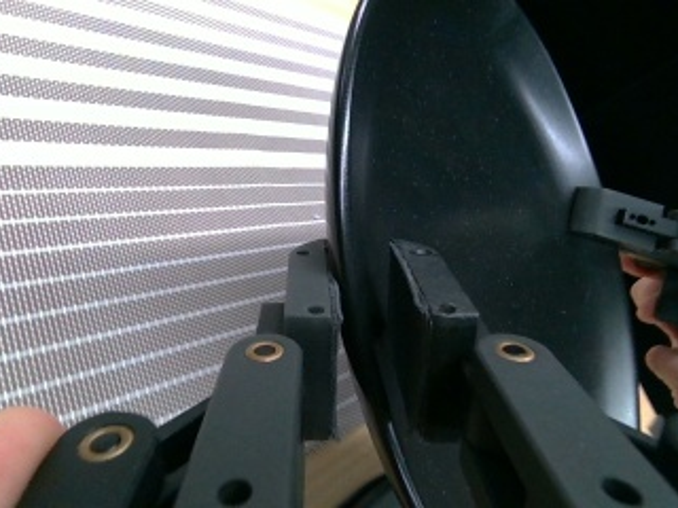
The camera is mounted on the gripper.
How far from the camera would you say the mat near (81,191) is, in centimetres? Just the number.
19.2
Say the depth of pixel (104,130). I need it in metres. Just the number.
0.210
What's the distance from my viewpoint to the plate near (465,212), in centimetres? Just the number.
18.4
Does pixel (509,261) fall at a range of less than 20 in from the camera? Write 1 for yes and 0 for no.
1
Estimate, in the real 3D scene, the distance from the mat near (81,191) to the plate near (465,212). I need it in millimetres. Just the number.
161
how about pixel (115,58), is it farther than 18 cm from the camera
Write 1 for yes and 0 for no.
1
